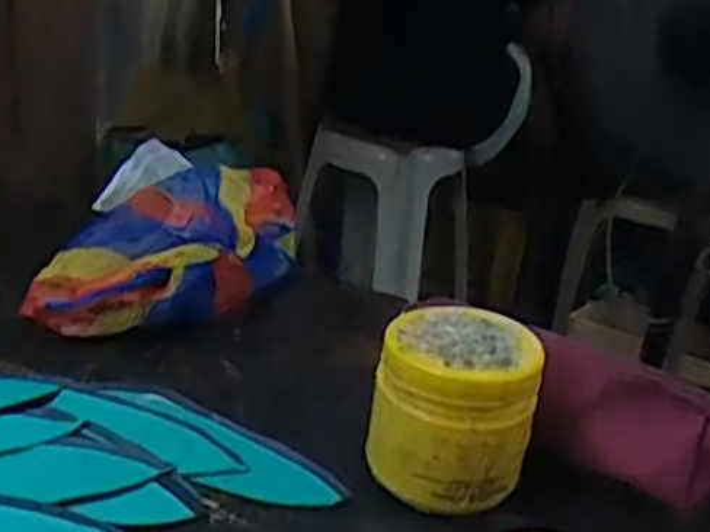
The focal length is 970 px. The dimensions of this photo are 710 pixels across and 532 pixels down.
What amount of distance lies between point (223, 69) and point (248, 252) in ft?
7.11

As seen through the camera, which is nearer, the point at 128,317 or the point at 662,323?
the point at 128,317

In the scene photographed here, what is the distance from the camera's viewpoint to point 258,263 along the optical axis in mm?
790

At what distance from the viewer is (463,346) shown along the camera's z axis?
0.57 meters

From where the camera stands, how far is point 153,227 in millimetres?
796

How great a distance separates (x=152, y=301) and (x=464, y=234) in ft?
6.19

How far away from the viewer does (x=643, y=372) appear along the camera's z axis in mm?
598

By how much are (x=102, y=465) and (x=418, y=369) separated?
0.20 metres

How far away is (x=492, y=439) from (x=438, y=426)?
3.2 cm

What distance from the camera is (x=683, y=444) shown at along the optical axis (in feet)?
1.93

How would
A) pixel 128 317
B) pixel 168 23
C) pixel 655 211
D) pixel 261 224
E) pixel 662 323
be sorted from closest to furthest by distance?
pixel 128 317, pixel 261 224, pixel 662 323, pixel 655 211, pixel 168 23

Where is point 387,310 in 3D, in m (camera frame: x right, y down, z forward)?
(0.027, 0.036, 0.794)

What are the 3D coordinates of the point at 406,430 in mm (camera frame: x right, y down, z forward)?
(30, 96, 559)

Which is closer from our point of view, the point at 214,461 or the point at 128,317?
the point at 214,461

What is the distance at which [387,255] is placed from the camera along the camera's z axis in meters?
2.42

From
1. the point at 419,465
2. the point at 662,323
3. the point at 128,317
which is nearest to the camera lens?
the point at 419,465

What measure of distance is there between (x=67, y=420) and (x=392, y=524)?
0.21m

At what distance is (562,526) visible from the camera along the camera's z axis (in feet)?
1.87

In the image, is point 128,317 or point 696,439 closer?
point 696,439

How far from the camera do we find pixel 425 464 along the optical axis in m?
0.56

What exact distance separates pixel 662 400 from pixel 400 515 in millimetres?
174

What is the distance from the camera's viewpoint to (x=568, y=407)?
1.905ft

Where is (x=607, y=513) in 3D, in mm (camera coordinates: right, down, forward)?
(154, 151, 588)
